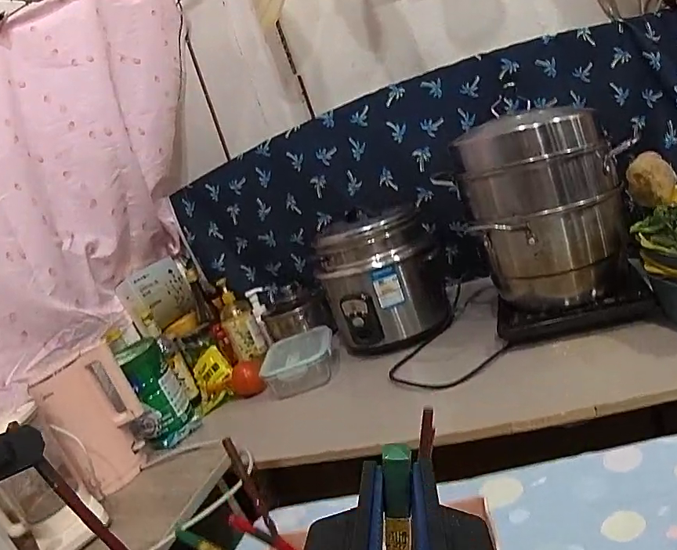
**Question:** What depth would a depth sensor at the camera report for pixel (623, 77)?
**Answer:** 35.2 inches

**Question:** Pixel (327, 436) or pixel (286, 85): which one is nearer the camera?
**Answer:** Pixel (327, 436)

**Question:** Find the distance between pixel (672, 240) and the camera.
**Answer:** 22.6 inches

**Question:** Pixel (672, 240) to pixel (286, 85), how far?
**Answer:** 41.1 inches

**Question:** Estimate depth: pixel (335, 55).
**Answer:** 47.7 inches

